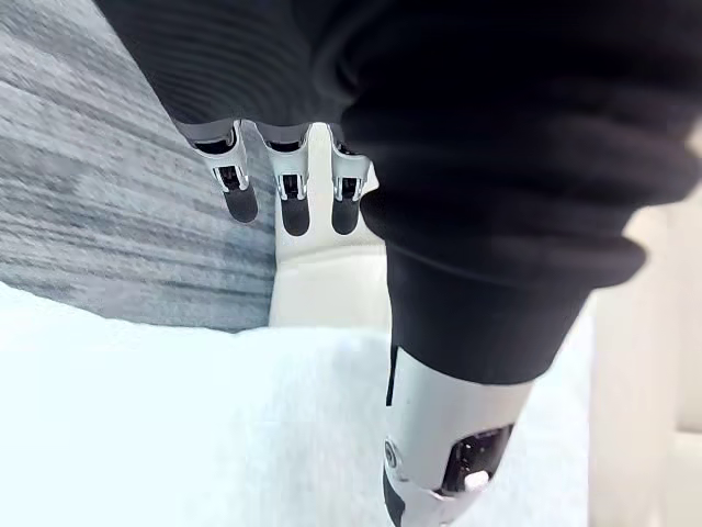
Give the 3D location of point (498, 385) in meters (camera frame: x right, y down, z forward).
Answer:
(0.026, 0.021, 0.062)

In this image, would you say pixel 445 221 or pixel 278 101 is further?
pixel 278 101

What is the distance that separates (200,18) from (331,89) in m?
0.03

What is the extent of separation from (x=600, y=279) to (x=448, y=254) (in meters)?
0.03

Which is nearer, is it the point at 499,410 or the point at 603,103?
the point at 603,103

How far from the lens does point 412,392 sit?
7.0 cm

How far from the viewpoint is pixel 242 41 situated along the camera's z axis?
0.06 metres

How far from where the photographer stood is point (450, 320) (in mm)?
58

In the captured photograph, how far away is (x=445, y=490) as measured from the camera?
0.244 ft

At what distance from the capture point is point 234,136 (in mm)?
124

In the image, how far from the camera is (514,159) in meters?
0.05

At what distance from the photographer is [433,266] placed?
0.06 metres

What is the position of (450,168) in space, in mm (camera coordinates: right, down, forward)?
(14, -16, 51)

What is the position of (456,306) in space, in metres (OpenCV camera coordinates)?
(0.017, 0.006, 0.057)

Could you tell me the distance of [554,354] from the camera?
64mm

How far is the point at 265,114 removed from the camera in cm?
8.5

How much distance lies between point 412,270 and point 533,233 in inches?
0.80

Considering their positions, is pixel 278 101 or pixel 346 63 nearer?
pixel 346 63

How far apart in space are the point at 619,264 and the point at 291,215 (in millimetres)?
161

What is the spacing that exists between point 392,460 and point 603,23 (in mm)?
87

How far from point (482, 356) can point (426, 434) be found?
0.076 ft
